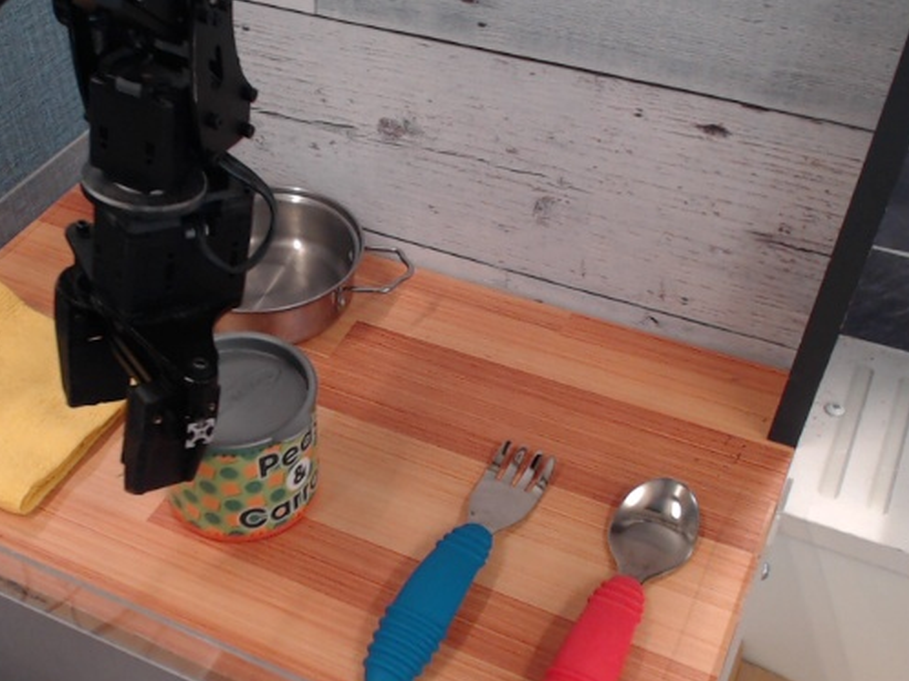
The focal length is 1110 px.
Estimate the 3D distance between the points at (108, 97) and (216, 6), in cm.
4.3
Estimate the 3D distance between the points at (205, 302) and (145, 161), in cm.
6.0
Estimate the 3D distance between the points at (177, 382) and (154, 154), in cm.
7.4
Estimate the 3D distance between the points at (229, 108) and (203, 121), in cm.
1.7
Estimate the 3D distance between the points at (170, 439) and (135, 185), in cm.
8.5
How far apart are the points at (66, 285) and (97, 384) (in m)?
0.046
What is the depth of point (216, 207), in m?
0.360
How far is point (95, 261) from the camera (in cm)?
37.6
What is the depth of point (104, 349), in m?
0.425
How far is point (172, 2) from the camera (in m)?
0.292
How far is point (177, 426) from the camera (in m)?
0.368
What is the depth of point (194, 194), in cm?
34.8
